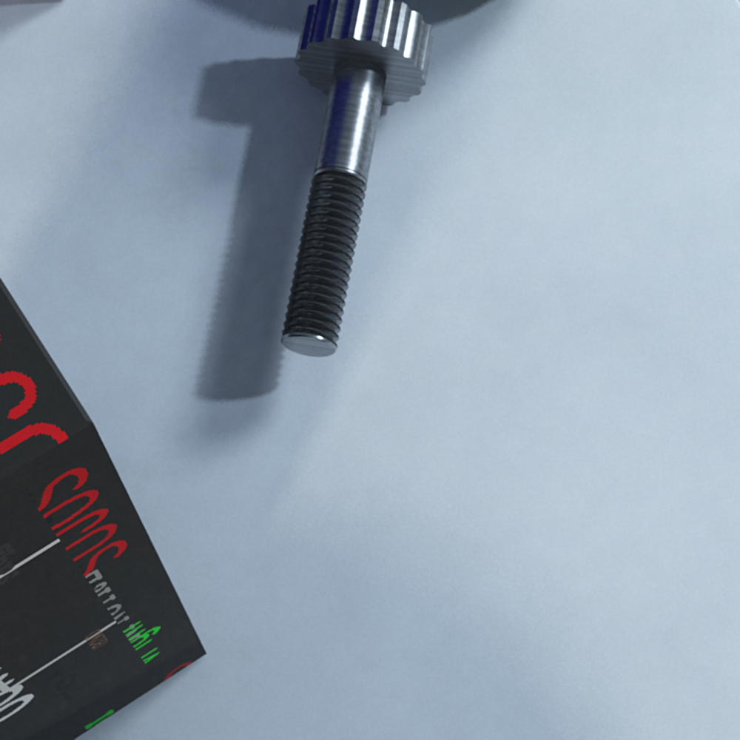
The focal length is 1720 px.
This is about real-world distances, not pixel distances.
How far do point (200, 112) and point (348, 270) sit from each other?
7.7cm

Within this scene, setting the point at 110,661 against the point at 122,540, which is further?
the point at 110,661

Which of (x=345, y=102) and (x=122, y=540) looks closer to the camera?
(x=122, y=540)

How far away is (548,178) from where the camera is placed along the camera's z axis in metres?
0.51

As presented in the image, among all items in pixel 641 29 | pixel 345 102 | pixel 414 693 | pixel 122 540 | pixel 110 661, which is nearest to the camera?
pixel 122 540

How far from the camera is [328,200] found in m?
0.47

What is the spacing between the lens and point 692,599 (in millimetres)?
463

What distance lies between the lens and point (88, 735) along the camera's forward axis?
1.480 ft

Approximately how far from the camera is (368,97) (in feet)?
1.60

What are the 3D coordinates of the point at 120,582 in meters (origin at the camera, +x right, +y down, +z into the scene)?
(-0.052, 0.044, 0.354)

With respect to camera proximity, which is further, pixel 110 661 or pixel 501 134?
pixel 501 134

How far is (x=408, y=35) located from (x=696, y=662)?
0.627ft

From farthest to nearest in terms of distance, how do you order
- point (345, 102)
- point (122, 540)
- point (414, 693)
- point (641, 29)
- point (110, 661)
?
point (641, 29) > point (345, 102) > point (414, 693) > point (110, 661) > point (122, 540)

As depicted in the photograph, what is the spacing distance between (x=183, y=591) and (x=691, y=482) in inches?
5.61

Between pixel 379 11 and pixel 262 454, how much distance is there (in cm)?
12.9

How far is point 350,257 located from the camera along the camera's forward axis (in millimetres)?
474

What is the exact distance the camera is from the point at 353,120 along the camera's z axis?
1.583ft

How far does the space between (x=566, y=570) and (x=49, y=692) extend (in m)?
0.15

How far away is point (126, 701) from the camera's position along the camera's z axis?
44.9 cm

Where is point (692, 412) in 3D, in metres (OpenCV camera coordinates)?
(0.090, 0.012, 0.481)

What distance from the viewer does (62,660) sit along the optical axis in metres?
0.38

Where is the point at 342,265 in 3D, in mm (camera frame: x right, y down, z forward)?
(-8, -29, 472)

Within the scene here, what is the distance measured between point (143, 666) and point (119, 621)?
0.05 metres
